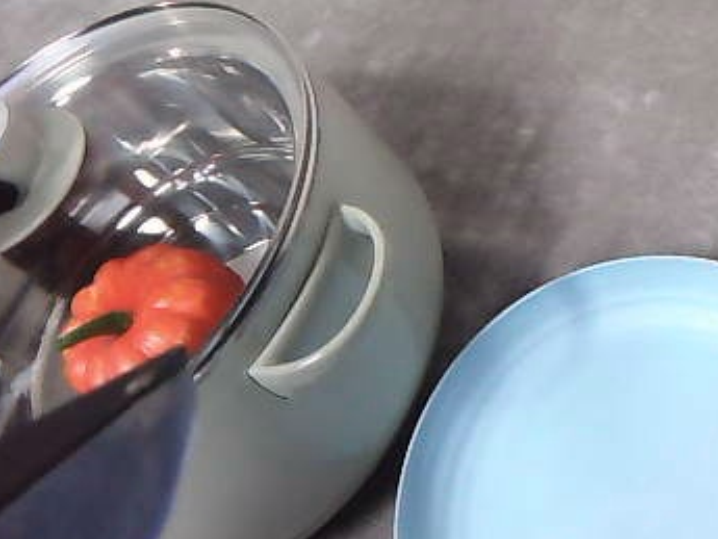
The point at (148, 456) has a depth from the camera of 11.7 centimetres.
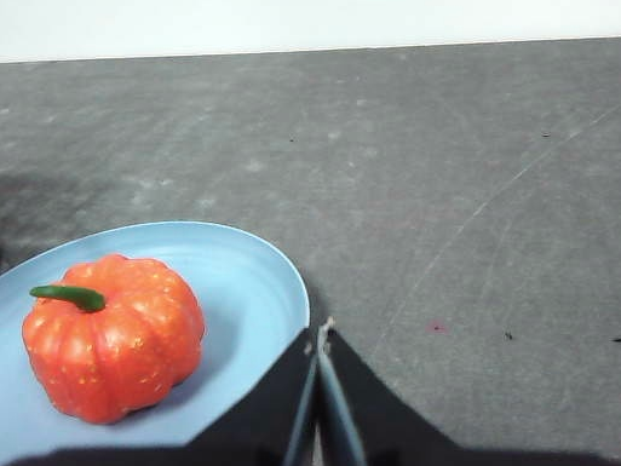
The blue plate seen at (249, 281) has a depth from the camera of 33.2 centimetres.
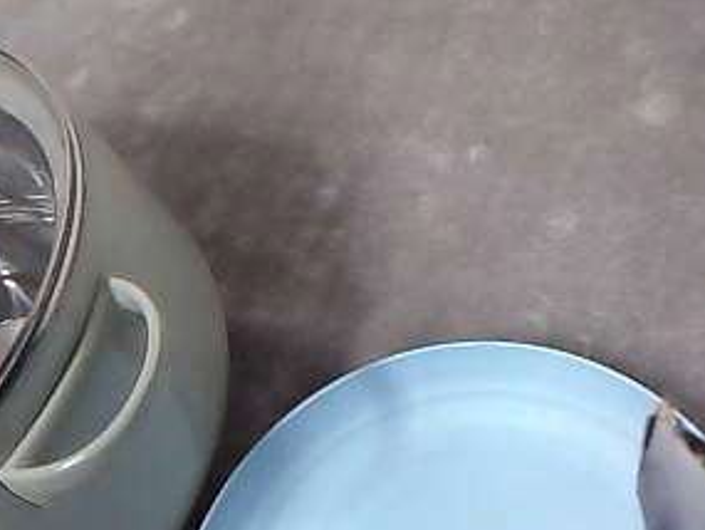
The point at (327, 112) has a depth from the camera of 53.2 centimetres.
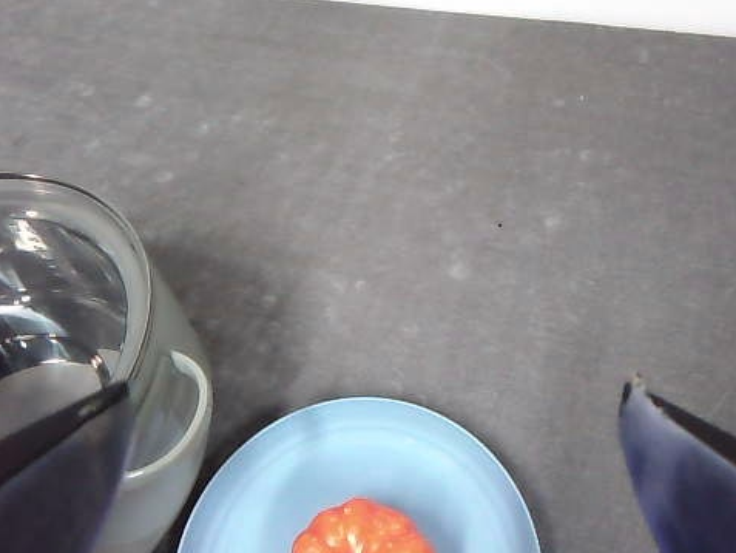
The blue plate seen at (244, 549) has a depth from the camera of 41.1 centimetres.
